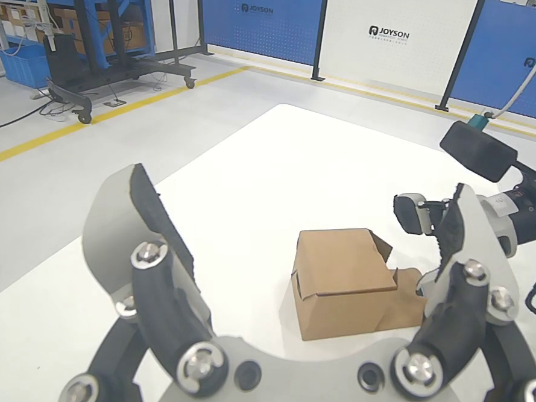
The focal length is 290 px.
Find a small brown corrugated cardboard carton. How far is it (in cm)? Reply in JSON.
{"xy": [345, 290], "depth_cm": 26.0}
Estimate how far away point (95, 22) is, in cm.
210.8
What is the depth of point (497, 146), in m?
0.224
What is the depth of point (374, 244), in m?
0.312
